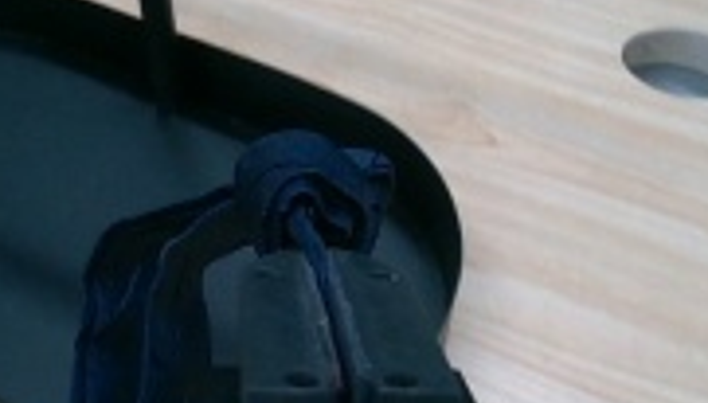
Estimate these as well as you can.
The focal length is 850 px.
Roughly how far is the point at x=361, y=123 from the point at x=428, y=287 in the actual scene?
Roughly 61 millimetres.
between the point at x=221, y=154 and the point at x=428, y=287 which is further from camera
The point at x=221, y=154.
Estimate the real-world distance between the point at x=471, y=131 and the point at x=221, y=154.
Roughly 96 millimetres.
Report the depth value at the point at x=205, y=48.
Roughly 317 millimetres.
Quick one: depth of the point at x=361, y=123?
Roughly 293 millimetres.
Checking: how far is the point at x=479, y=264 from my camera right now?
Roughly 286 millimetres.
